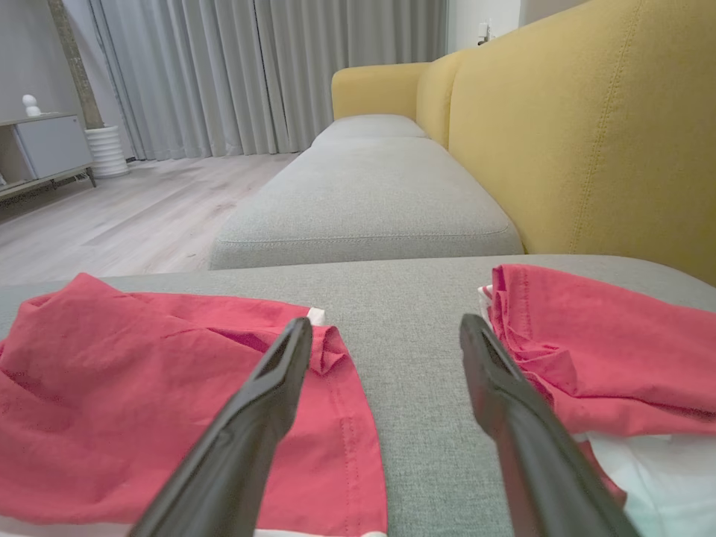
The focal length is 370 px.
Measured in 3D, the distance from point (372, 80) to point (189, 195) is 1471 mm.
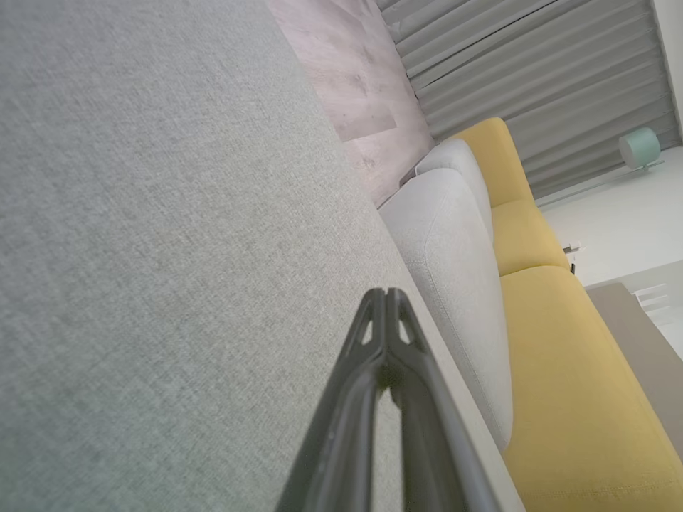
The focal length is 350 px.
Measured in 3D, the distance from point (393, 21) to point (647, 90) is 2351 mm.
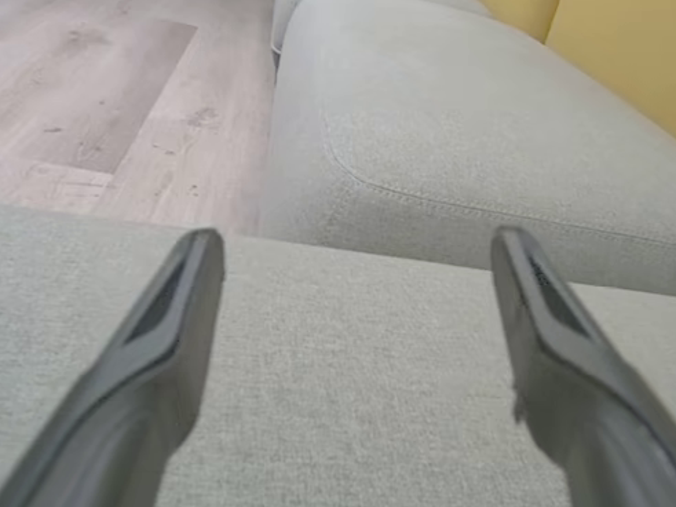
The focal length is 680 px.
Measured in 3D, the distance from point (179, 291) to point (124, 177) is 1175 mm.
